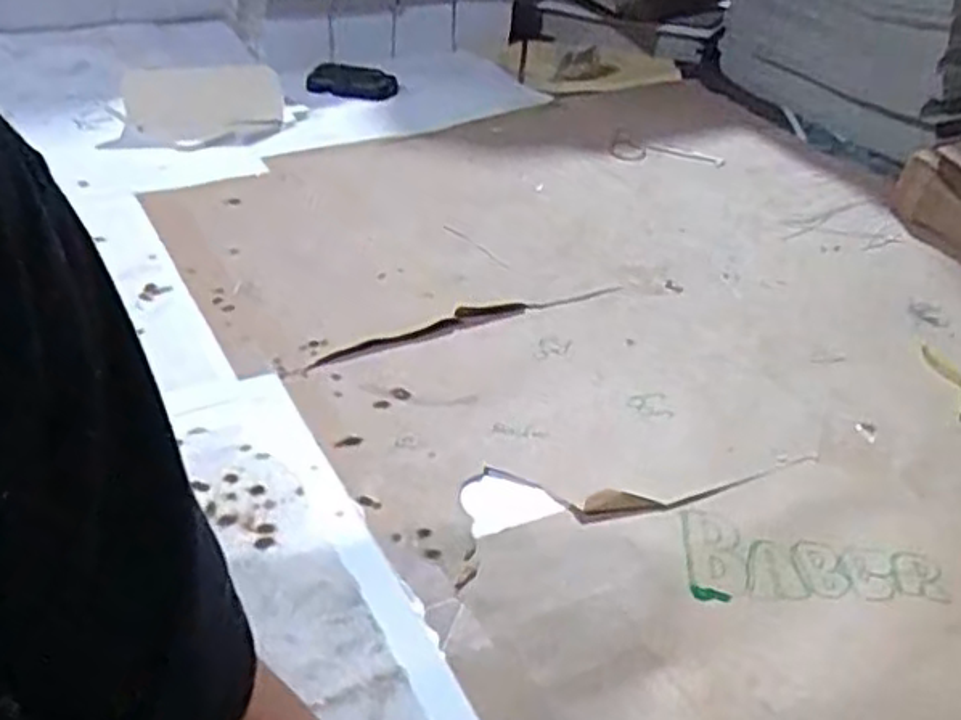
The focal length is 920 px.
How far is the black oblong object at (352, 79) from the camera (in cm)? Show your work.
Opposite edges: (307, 75), (399, 89)
Physical span ≈ 11.4 cm
Apparent span = √((399 - 307)² + (89 - 75)²) = 93 px
Depth = focal length × physical span / apparent span = 920 × 11.4 / 93 = 112.8 cm
